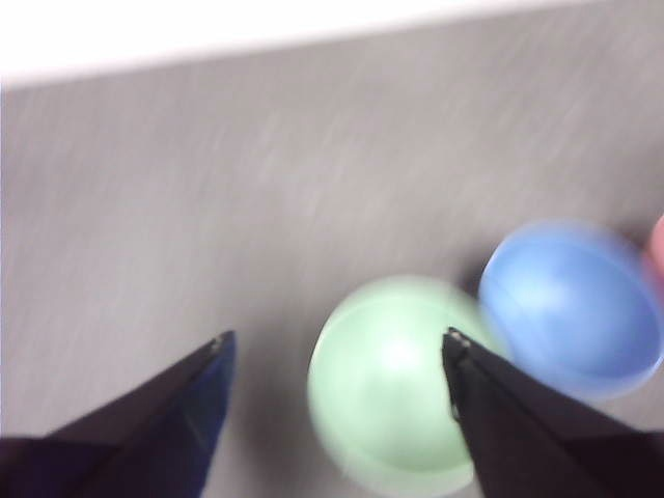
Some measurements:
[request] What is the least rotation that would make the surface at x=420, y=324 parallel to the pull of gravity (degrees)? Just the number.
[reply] 21
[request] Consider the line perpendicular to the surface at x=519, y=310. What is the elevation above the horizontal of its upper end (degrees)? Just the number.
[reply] 77
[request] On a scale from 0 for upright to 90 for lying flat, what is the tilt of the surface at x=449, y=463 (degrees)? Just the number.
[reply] 24
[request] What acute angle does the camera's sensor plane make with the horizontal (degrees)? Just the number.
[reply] 36
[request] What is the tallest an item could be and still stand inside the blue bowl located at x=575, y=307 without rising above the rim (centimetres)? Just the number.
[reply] 6.5
